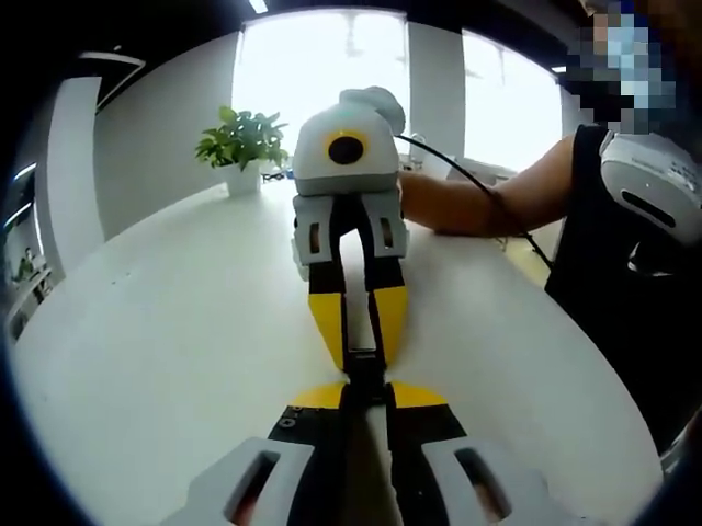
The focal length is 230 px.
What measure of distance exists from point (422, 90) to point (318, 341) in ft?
8.108

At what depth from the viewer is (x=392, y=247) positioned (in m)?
0.174

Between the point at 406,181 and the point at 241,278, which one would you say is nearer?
the point at 241,278

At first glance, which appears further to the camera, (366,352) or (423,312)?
(423,312)

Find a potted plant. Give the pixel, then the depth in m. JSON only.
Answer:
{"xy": [241, 149], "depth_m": 0.636}

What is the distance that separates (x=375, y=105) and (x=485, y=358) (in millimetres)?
215

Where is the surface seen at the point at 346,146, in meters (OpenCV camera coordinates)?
(-0.011, -0.092, 0.147)

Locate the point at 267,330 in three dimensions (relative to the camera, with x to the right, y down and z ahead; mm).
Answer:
(-78, 45, 177)

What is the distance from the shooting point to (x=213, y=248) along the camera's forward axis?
1.078 ft

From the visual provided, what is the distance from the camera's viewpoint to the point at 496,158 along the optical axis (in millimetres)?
2075

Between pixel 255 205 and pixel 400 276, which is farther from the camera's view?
pixel 255 205

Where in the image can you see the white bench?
(153, 361)

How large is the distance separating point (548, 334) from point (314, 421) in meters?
0.211

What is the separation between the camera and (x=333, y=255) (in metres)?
0.171

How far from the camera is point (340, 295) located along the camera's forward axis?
15.7 centimetres

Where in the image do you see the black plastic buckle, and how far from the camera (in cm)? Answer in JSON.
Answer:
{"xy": [363, 365], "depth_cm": 14.1}

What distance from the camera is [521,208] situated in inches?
11.67

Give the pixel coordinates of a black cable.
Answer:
(475,181)

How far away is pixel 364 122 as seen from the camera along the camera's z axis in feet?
0.464

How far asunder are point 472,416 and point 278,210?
52.6 cm

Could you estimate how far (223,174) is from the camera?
698 mm

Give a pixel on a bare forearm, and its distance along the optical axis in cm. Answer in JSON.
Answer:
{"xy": [483, 203], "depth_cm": 31.5}
